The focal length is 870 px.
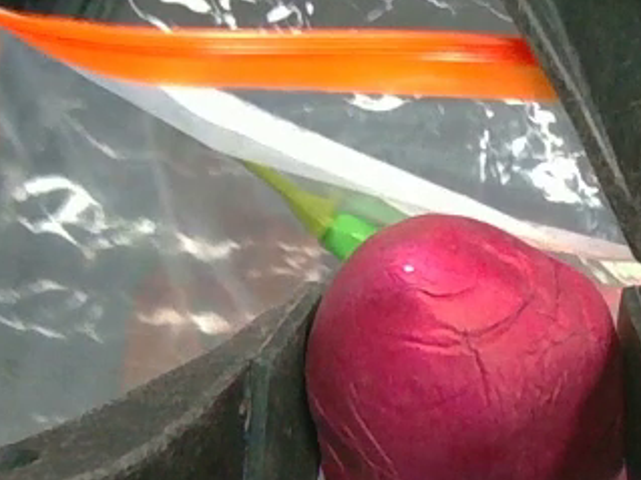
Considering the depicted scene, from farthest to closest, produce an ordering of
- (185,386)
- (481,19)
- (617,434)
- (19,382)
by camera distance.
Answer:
(481,19) > (19,382) > (617,434) > (185,386)

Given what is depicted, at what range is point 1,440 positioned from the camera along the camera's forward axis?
1.159ft

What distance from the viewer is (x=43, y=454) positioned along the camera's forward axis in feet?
0.275

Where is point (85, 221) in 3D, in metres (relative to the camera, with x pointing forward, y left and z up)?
(0.395, 0.094, 0.008)

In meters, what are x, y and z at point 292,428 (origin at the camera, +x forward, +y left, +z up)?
(0.116, 0.003, -0.024)

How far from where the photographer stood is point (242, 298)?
386mm

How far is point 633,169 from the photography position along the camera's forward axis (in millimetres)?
134

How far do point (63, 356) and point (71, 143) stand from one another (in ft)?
0.317

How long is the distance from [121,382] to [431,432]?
0.266m

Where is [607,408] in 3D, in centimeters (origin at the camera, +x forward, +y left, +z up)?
(12.3, -4.2, -2.5)

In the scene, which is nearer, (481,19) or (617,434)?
(617,434)

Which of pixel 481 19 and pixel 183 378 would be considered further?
pixel 481 19

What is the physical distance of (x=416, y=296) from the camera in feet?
0.399

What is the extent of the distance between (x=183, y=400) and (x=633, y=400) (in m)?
0.063

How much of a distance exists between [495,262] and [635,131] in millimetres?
33

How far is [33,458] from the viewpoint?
0.082 meters

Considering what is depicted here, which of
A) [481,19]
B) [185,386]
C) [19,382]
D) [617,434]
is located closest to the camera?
[185,386]

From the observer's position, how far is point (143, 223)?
0.397 metres

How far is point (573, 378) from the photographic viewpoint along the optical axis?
0.119 meters

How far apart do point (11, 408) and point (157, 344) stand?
0.179ft

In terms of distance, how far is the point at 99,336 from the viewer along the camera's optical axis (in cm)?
37.3

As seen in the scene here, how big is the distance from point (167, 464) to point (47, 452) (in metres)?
0.012

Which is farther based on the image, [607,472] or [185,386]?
[607,472]
